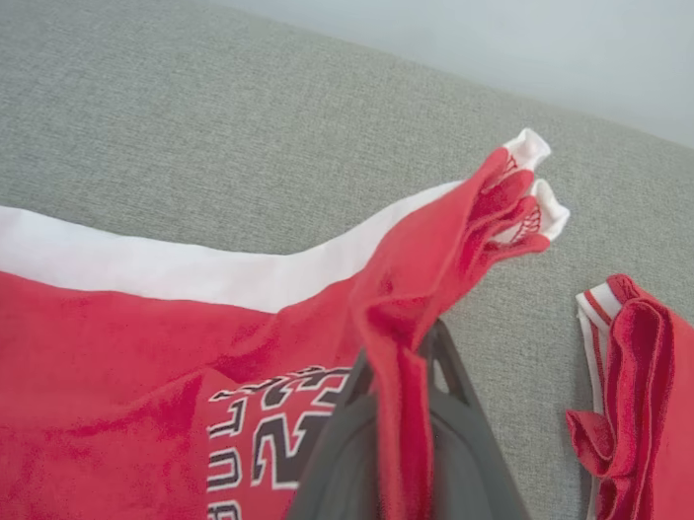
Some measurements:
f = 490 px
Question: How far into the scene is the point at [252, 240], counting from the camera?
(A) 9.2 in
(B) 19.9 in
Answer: (A) 9.2 in

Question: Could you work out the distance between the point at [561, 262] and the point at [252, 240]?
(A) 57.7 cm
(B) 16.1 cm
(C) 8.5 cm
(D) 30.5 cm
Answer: (B) 16.1 cm

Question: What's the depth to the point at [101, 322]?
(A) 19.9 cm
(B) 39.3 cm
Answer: (A) 19.9 cm

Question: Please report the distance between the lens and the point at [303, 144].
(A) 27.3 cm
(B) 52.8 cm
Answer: (A) 27.3 cm

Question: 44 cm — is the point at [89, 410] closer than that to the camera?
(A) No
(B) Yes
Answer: (B) Yes

